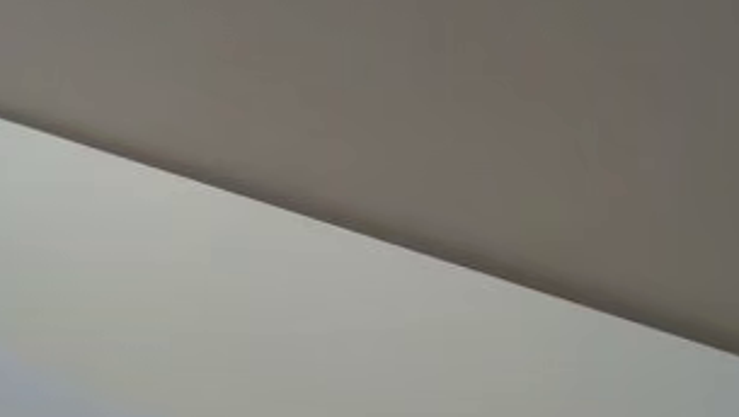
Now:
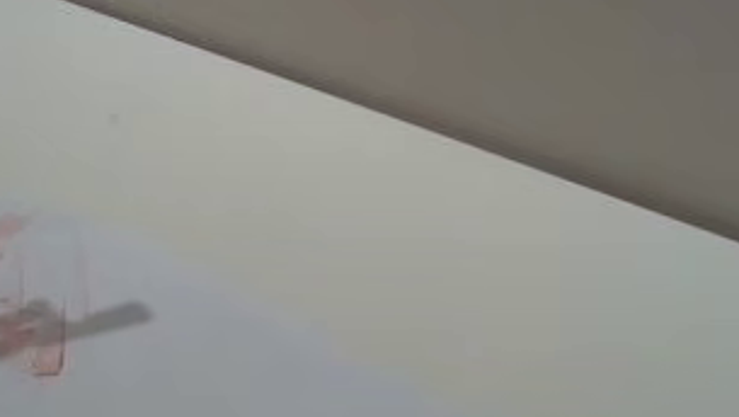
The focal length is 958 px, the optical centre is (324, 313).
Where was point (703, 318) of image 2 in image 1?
[376, 325]
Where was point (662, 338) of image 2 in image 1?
[337, 345]
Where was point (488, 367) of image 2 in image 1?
[178, 382]
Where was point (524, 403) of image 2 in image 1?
[205, 411]
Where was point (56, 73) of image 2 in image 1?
out of view
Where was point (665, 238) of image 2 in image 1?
[355, 257]
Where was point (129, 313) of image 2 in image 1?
out of view
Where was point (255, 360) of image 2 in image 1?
out of view
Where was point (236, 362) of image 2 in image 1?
out of view
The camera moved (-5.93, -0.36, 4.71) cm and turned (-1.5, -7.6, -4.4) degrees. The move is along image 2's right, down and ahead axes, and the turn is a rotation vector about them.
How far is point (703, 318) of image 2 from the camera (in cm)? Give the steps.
Match in image 1: (376, 325)
Lens distortion: small
With the camera's turn undone = (376, 325) rotated by (1.5, 7.6, 4.4) degrees = (505, 309)
Parallax in x = 505 - 703 = -198 px
Pixels from centre = 505 - 324 = 181 px
Depth = (focal length * move right - pixels from centre * move ahead) / parallax = (958 * (-5.93) - 181 * 4.71) / (-198) = (-5680.94 - 852.51) / (-198) = -6533.45 / (-198) = 33.0 cm
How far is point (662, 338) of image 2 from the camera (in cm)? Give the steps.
Match in image 1: (337, 345)
Lens distortion: small
With the camera's turn undone = (337, 345) rotated by (1.5, 7.6, 4.4) degrees = (463, 326)
Parallax in x = 463 - 662 = -199 px
Pixels from centre = 463 - 324 = 139 px
Depth = (focal length * move right - pixels from centre * move ahead) / parallax = (958 * (-5.93) - 139 * 4.71) / (-199) = (-5680.94 - 654.69) / (-199) = -6335.63 / (-199) = 31.8 cm
